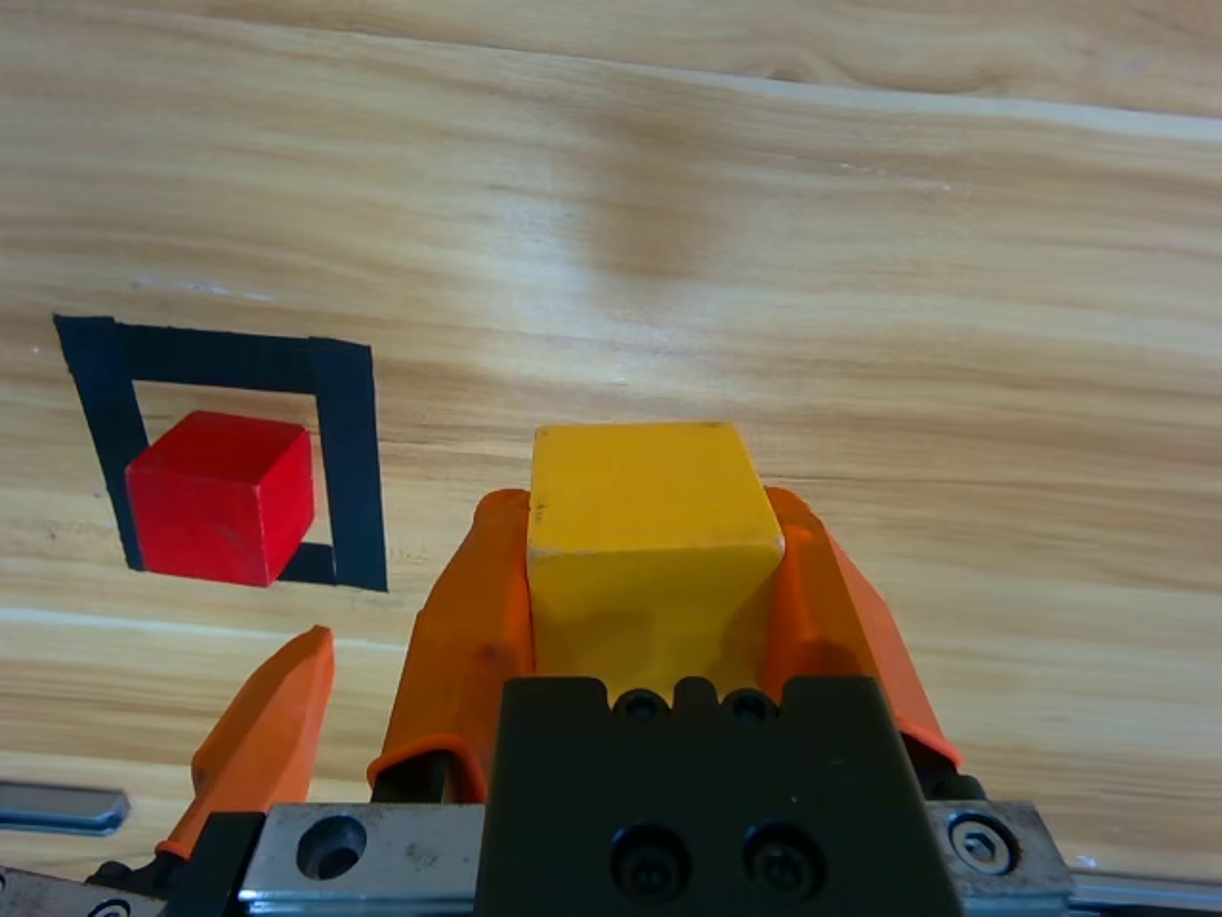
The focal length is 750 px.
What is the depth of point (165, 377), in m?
0.248
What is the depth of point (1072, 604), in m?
0.286
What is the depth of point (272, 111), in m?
0.205
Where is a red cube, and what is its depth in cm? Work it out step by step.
Pixel: (220, 497)
Endpoints: (126, 485), (314, 509)
Size in pixels = √((314 - 126)² + (509 - 485)²) = 190 px
Real size ≈ 5.9 cm
Depth = focal length × real size / size in pixels = 750 × 5.9 / 190 = 23.3 cm
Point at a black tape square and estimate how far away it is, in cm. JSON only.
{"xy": [346, 440], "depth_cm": 25.8}
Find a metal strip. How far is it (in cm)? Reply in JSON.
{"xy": [58, 805], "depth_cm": 35.5}
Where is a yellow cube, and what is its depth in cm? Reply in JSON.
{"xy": [648, 537], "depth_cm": 11.6}
